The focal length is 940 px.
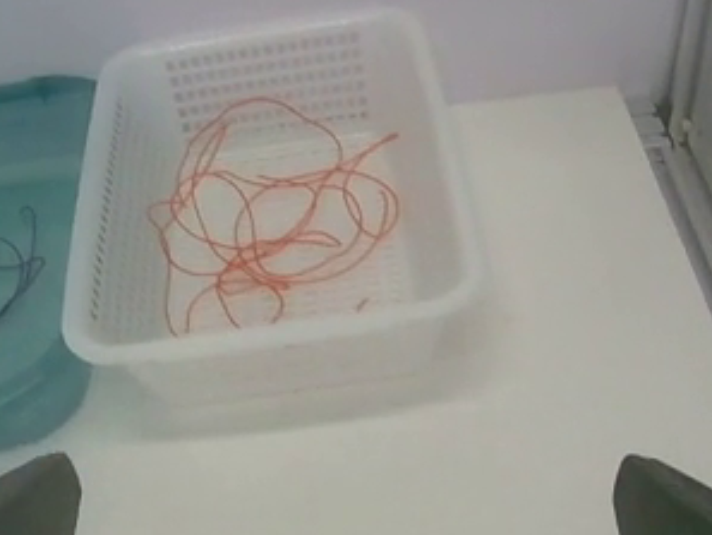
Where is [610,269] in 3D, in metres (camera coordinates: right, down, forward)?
(0.189, 0.003, 0.700)

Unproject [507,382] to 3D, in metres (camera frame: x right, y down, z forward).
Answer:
(0.103, 0.079, 0.635)

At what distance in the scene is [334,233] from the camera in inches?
29.63

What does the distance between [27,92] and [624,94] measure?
0.528 m

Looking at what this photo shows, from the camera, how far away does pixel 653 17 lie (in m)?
0.822

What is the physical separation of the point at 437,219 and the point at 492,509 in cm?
20.4

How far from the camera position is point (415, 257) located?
713 millimetres

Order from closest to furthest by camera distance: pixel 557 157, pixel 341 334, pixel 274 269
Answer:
pixel 341 334 → pixel 274 269 → pixel 557 157

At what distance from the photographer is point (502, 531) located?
55.5 centimetres

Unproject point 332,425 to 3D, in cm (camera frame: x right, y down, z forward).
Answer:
(-1.6, 10.7, 62.5)

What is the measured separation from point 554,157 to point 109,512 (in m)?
0.461

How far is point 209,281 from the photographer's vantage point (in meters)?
0.730

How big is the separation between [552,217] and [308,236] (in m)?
0.194

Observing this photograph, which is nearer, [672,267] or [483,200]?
[672,267]

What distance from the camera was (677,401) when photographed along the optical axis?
1.994ft

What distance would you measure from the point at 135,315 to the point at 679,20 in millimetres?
517

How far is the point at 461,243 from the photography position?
591 mm

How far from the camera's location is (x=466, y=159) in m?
0.811

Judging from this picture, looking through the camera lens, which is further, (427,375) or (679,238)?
(679,238)

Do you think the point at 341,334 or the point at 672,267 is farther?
the point at 672,267

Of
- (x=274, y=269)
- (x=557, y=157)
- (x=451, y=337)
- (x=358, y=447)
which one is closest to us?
(x=358, y=447)

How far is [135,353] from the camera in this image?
0.555 m

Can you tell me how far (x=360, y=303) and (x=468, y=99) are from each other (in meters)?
0.265
